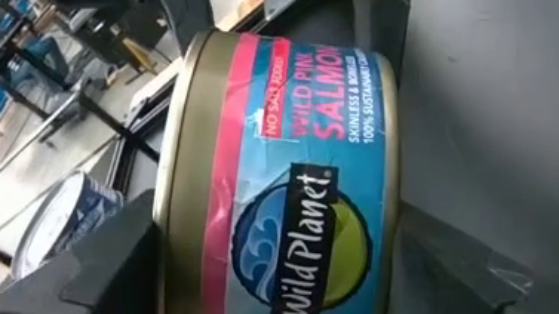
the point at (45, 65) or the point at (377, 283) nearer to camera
the point at (377, 283)

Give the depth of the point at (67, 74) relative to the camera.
about 4.59 m

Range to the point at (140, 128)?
about 0.68 m

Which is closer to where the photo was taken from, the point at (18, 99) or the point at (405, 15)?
the point at (405, 15)

